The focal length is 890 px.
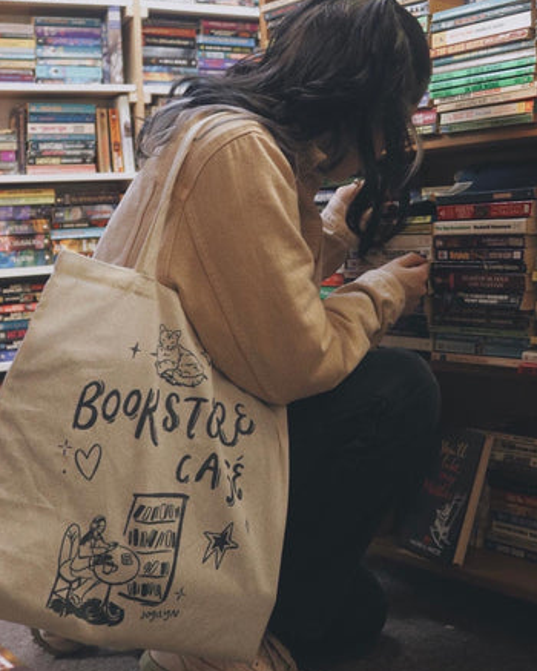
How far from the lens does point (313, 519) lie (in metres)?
1.17

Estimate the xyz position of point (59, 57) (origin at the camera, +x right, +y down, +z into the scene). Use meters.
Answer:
(-0.64, -0.84, 2.69)

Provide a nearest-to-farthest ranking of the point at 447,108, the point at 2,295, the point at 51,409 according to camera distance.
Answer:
the point at 51,409
the point at 447,108
the point at 2,295

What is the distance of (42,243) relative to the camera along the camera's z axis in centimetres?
271

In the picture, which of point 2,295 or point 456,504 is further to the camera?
point 2,295

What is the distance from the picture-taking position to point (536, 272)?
132 cm

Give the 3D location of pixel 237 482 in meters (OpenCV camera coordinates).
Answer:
(-0.03, 0.16, 0.99)

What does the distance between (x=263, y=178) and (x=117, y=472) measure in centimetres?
35

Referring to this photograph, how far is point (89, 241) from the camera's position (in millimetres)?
2770

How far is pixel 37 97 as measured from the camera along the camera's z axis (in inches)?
109

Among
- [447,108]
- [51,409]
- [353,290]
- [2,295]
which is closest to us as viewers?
[51,409]

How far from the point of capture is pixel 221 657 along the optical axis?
1.01m

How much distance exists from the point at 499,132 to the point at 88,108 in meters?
1.72

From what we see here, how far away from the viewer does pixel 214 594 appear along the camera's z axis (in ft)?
3.16

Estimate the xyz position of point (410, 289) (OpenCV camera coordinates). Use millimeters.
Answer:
(203, -66, 1265)

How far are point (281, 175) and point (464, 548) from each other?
73cm

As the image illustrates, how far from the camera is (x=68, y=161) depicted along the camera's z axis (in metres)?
2.72

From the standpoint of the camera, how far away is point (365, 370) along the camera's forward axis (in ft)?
3.89

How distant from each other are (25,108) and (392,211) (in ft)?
5.28

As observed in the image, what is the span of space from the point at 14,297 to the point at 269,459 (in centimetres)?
184

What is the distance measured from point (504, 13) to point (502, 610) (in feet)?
3.12

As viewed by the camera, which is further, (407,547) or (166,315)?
(407,547)

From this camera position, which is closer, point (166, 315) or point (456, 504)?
point (166, 315)
